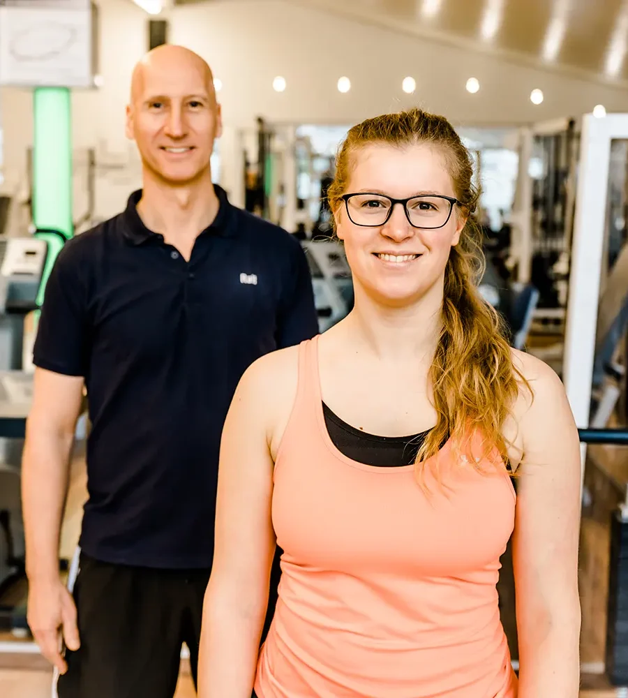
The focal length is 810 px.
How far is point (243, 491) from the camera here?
3.59 ft

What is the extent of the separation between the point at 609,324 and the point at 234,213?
173 centimetres

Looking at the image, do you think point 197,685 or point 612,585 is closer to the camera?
point 197,685

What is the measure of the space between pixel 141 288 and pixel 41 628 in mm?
656

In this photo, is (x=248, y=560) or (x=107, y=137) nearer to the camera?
(x=248, y=560)

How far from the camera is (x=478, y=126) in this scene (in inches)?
311

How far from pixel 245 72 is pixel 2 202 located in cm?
355

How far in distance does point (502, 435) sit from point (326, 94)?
1020cm

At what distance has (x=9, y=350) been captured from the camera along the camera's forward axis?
13.6ft

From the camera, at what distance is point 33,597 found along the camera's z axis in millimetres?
1506

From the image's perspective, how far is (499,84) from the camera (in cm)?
1073

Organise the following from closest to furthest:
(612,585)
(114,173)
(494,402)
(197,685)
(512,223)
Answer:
(494,402) < (197,685) < (612,585) < (512,223) < (114,173)

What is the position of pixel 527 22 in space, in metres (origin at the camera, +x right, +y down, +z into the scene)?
(2.35, -3.59, 8.88)

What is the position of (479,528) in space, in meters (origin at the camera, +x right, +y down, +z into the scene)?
(0.21, 0.22, 1.01)

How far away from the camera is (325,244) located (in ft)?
17.1

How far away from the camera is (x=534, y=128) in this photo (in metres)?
8.54

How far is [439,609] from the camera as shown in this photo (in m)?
1.01

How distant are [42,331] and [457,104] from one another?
394 inches

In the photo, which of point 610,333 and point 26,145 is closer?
point 610,333

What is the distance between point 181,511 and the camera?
4.95 feet

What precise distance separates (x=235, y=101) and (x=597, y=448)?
738 centimetres

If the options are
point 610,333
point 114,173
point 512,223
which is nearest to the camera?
point 610,333

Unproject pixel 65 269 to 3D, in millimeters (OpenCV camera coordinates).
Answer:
(-467, -150, 1513)
